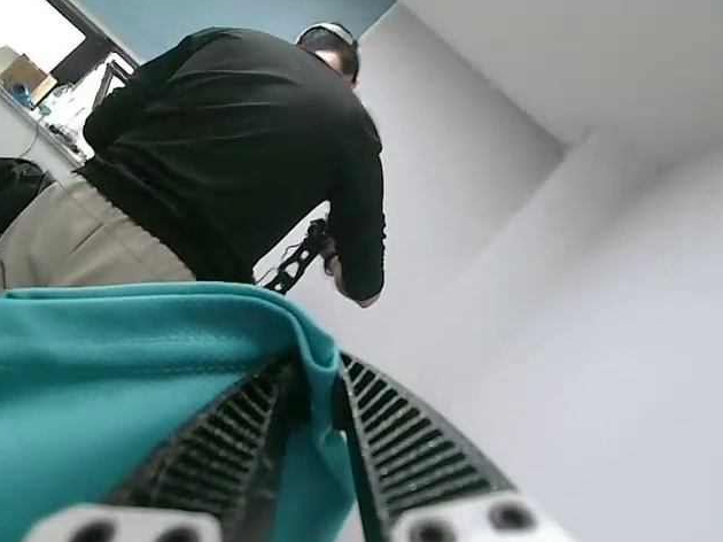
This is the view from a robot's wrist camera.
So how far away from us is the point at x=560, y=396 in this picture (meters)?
1.45 meters

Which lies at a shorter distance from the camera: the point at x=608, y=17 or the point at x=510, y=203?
the point at x=608, y=17

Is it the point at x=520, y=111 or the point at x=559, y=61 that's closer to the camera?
the point at x=559, y=61

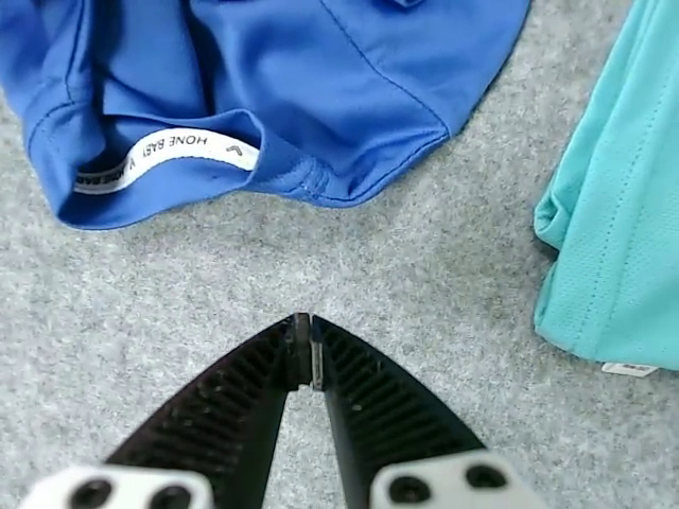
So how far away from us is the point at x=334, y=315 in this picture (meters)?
0.18 meters

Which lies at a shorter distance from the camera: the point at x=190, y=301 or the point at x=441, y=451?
the point at x=441, y=451

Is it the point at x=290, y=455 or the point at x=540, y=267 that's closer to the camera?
the point at x=540, y=267

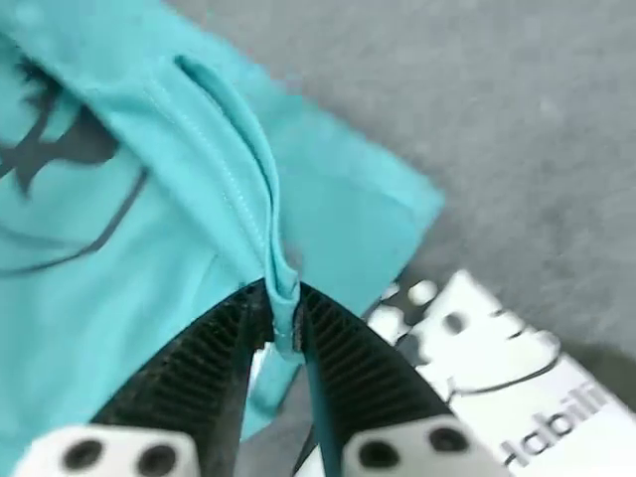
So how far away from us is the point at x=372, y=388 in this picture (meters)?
0.09 meters

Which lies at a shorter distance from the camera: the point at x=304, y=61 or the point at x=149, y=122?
the point at x=149, y=122

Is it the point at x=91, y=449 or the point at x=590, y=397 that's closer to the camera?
the point at x=91, y=449

